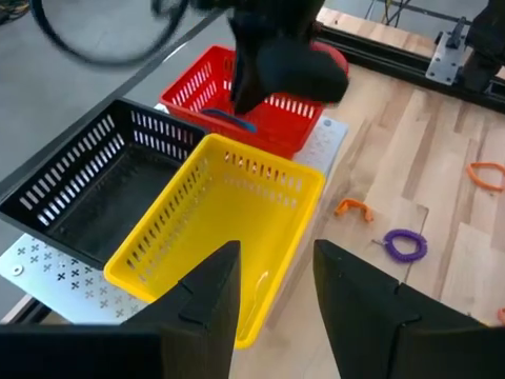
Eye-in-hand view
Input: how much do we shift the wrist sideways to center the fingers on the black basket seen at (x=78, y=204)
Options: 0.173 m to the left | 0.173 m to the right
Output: 0.173 m to the left
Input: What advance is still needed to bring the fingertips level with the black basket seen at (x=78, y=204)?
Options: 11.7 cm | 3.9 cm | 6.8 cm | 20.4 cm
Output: 20.4 cm
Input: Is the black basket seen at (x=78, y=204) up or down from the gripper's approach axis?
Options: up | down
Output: down
